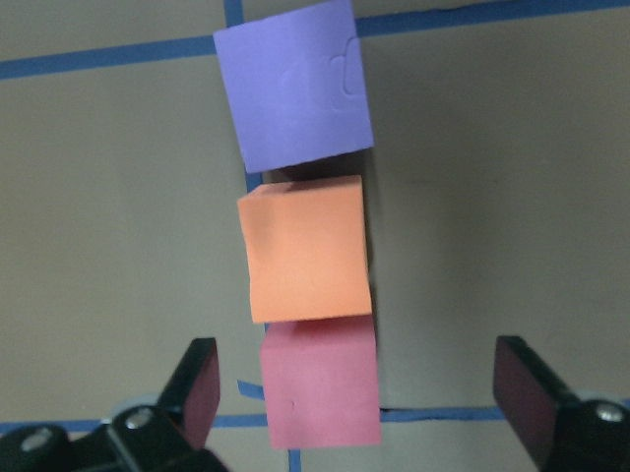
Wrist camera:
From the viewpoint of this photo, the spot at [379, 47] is 245 mm away.
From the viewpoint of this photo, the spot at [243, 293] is 283 mm away.
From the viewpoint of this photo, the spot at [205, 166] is 265 mm away.
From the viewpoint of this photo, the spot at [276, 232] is 209 mm away.
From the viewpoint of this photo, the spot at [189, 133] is 261 mm away.
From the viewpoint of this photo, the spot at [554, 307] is 275 mm away.
